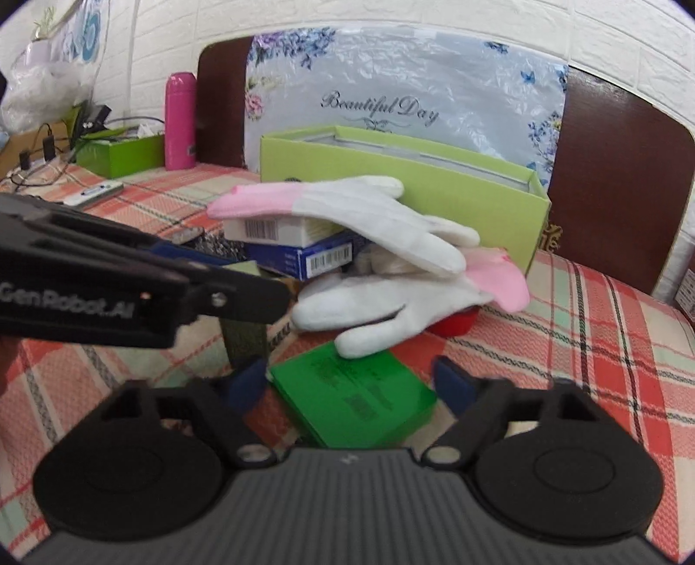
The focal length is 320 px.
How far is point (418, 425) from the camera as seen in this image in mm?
127

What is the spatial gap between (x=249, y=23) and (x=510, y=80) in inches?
17.81

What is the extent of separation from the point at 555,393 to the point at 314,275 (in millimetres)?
145

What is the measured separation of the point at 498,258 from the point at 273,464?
209 millimetres

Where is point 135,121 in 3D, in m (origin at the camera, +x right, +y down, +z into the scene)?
(-0.593, -0.449, 0.669)

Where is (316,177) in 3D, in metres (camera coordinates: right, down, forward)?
(-0.030, -0.098, 0.288)

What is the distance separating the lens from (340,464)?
54mm

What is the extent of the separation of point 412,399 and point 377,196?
13.8 centimetres

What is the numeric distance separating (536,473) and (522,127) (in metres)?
0.386

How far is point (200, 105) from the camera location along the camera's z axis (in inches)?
20.88

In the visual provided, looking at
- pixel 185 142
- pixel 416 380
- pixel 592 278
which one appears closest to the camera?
pixel 416 380

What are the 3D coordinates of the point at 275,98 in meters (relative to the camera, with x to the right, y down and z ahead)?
(-0.115, -0.290, 0.442)

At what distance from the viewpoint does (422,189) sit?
24.8 cm

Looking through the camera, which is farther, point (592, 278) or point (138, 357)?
point (592, 278)

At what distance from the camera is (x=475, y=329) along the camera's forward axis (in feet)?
0.711

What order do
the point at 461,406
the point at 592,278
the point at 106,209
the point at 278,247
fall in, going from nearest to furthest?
the point at 461,406, the point at 278,247, the point at 592,278, the point at 106,209

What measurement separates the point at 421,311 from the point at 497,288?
0.064 meters

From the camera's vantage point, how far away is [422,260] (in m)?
0.169

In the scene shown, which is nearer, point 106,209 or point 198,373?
point 198,373

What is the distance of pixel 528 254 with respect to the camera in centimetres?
23.1

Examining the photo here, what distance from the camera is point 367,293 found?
0.173 metres

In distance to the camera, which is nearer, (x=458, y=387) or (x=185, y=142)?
(x=458, y=387)

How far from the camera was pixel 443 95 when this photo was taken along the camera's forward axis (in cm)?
34.0
